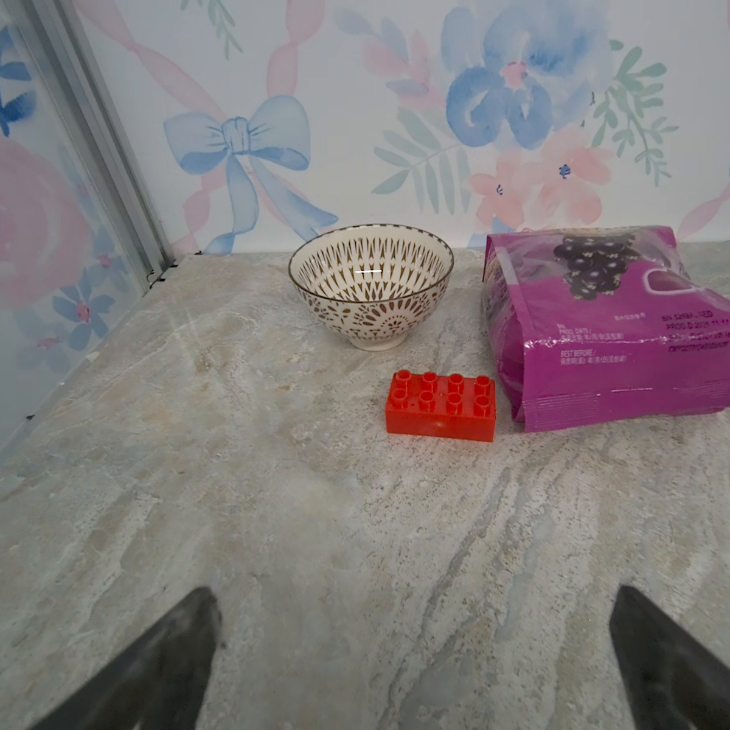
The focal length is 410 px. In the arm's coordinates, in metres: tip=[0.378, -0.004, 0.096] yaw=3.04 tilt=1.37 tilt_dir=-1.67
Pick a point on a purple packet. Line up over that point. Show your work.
Purple packet: at (614, 340)
Going straight down, the gripper lands at: (427, 718)
Error right in the image ≈ 0.100 m
Error up in the image ≈ 0.128 m
Image right, in the arm's axes = (cos(yaw), sin(yaw)) = (cos(3.04), sin(3.04)) = (-0.995, 0.101)
Image up, in the arm's axes = (-sin(yaw), cos(yaw)) = (-0.101, -0.995)
Move = error right * image right + error up * image up = 0.100 * (-0.995, 0.101) + 0.128 * (-0.101, -0.995) = (-0.112, -0.117) m
New position = tip + move = (0.378, -0.004) + (-0.112, -0.117) = (0.266, -0.121) m
Distance to move = sqrt((-0.112)^2 + (-0.117)^2) = 0.162 m
Already lined up (within 0.02 m)? 0.162 >= 0.02, so no
